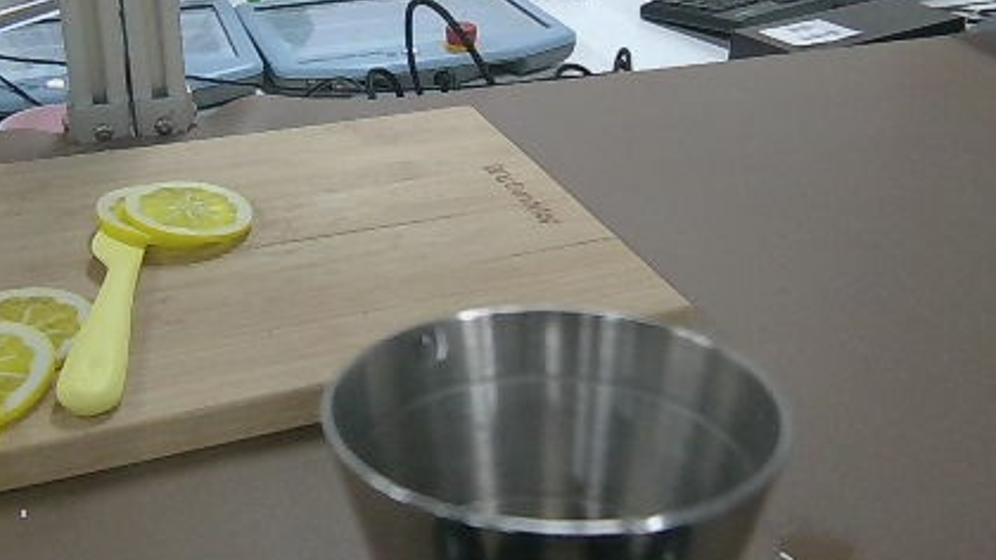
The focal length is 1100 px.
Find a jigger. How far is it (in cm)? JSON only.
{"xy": [558, 473], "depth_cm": 13.4}
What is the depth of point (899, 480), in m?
0.385
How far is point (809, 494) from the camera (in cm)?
37.6
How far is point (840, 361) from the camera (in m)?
0.449
